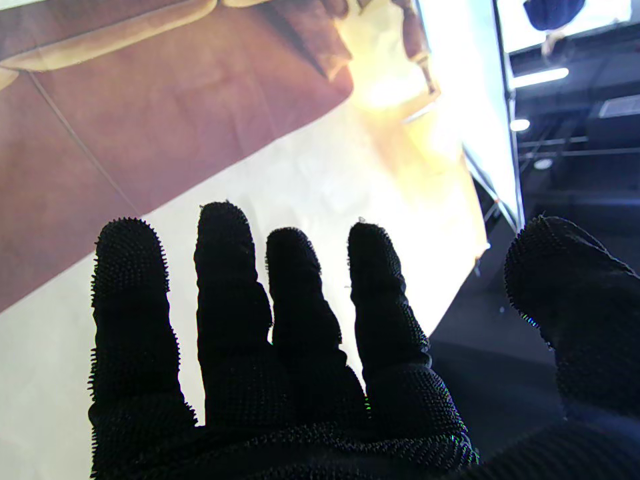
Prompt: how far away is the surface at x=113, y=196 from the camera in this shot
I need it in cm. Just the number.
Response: 68.0

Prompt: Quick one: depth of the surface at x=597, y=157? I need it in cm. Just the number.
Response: 352.8

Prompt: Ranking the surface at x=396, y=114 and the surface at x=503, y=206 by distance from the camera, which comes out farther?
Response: surface at x=503, y=206

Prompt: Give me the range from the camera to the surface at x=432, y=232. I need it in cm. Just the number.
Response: 121.1

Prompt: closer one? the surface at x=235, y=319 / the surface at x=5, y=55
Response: surface at x=235, y=319

